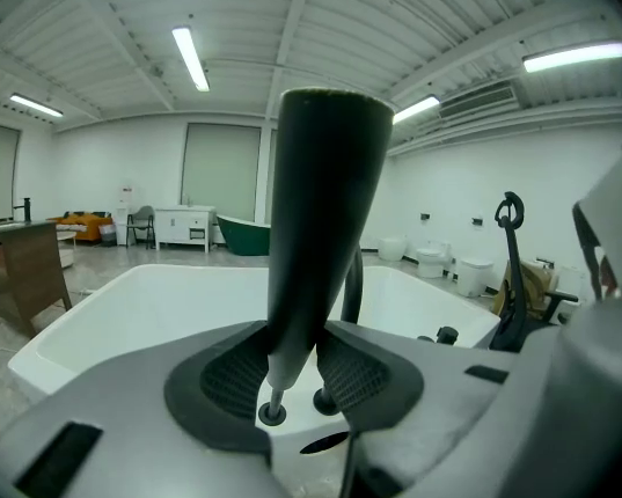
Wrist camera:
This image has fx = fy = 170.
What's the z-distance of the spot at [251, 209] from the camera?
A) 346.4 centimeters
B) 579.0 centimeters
A) 346.4 centimeters
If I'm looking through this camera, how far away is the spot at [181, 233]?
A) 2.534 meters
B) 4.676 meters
A) 2.534 meters
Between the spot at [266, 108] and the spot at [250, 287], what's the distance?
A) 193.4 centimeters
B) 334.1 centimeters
B) 334.1 centimeters
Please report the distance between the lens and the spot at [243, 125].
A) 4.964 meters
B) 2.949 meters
B) 2.949 meters
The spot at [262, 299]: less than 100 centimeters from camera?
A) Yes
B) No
A) Yes
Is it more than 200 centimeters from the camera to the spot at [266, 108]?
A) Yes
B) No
A) Yes
